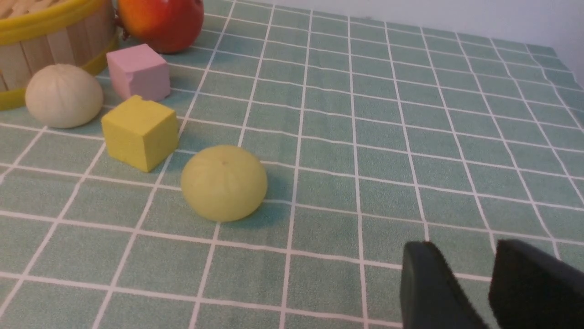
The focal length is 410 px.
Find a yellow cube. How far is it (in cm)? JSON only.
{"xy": [140, 124], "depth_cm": 28.1}
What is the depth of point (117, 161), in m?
0.301
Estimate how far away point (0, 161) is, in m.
0.286
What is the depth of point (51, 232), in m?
0.251
